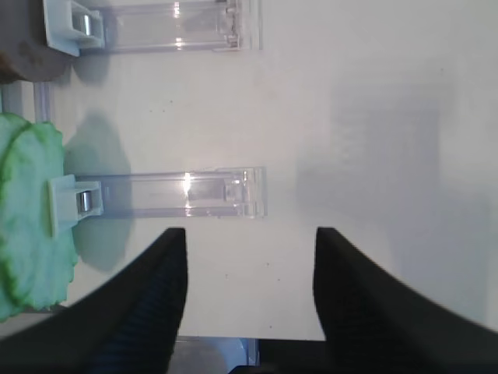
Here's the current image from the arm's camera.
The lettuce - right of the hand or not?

no

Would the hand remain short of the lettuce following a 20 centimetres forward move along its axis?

no

